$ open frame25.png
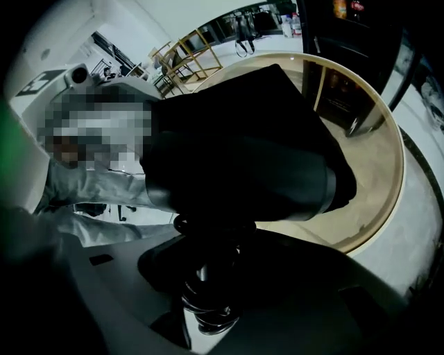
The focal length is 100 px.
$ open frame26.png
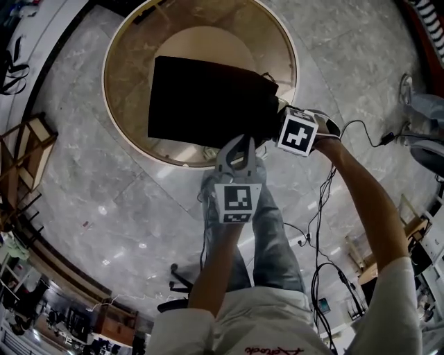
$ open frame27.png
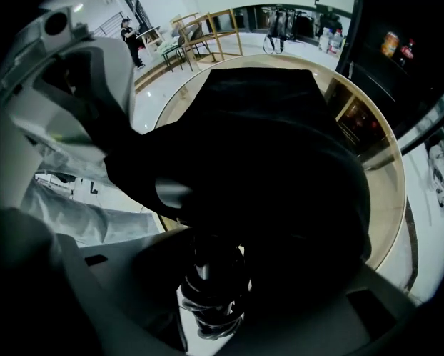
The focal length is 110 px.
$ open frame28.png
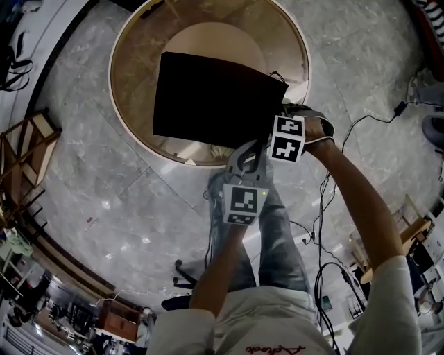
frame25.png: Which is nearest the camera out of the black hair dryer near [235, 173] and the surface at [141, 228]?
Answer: The black hair dryer near [235, 173].
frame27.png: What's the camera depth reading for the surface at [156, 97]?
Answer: 1058 millimetres.
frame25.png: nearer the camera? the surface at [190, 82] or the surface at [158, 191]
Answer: The surface at [158, 191].
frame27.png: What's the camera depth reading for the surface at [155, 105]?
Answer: 1002 millimetres.
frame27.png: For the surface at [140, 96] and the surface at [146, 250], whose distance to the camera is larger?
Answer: The surface at [140, 96].
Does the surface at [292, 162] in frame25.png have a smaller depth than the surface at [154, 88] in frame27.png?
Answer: Yes.
